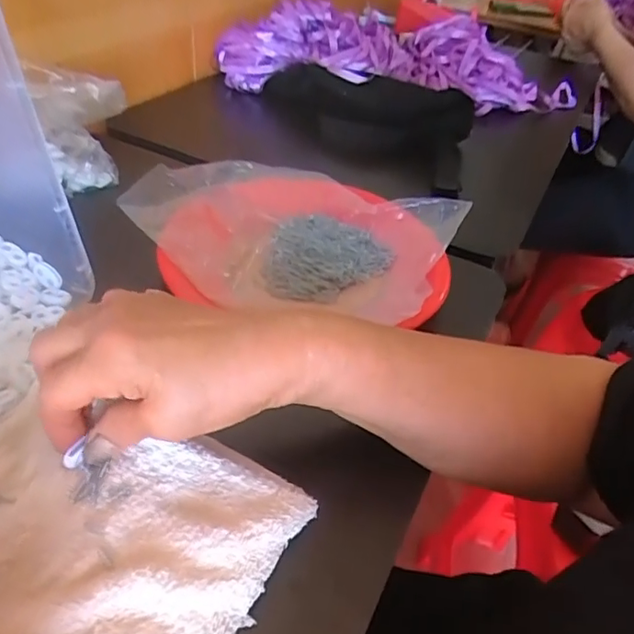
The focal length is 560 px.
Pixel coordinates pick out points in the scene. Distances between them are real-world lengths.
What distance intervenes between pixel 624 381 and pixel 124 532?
10.75 inches

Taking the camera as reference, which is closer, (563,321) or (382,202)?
(382,202)

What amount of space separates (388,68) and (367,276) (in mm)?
433

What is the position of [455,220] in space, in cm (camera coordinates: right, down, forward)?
(12.1, -8.4, 49.4)

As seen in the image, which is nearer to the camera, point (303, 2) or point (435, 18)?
point (303, 2)

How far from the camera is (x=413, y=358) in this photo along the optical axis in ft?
0.998

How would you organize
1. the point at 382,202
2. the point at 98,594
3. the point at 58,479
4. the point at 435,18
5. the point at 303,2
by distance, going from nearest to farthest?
the point at 98,594 → the point at 58,479 → the point at 382,202 → the point at 303,2 → the point at 435,18

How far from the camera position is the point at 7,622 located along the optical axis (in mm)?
231

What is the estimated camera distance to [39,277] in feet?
1.303

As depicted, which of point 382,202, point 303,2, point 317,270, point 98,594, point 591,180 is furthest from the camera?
point 591,180

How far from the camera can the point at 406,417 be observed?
29.8 centimetres

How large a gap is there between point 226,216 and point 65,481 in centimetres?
26.1

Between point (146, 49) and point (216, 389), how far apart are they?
730mm

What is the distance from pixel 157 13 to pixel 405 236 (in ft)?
1.636

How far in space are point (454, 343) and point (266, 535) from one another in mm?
156

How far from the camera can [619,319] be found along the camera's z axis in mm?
899

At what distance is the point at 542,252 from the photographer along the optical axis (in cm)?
116.3

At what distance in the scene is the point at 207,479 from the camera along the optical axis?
0.293m

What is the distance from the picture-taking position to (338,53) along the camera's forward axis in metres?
0.726

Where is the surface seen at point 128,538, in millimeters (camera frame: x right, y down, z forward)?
(-91, 107, 266)

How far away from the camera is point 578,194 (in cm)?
116.8

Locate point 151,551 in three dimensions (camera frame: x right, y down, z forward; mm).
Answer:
(-78, 111, 261)

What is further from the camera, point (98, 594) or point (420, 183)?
point (420, 183)
